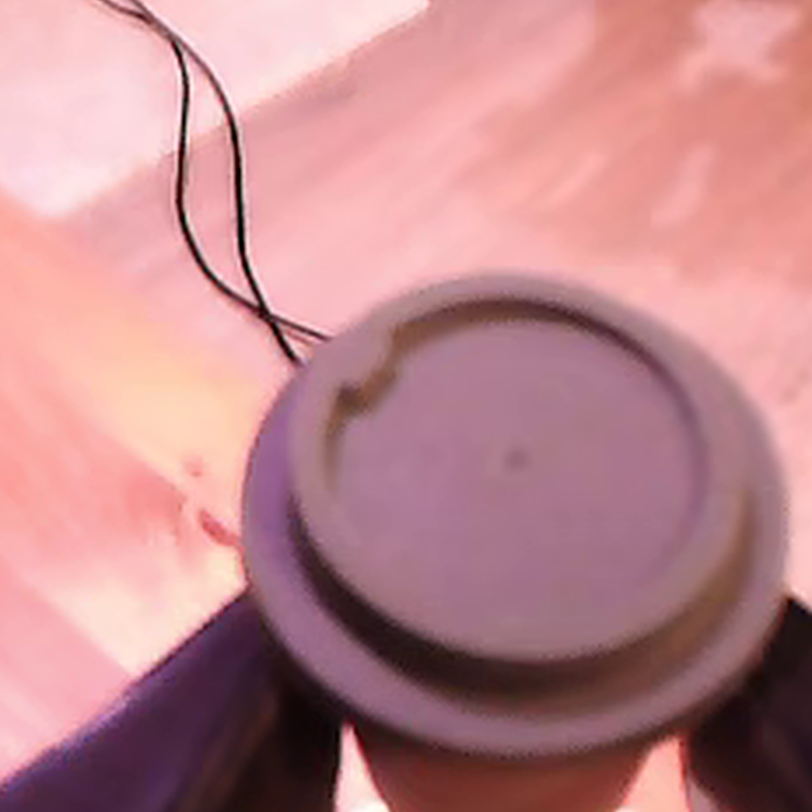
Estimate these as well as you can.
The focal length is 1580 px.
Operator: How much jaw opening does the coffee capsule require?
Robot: about 3.5 cm
